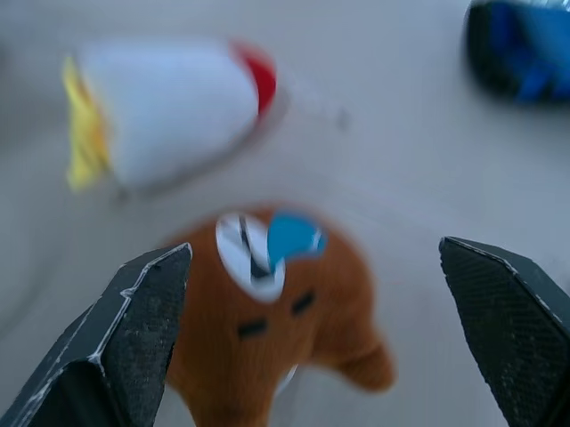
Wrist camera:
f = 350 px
What's the range from the camera to the brown plush animal @ (280, 312)? No need to be exact. Roughly 5 inches
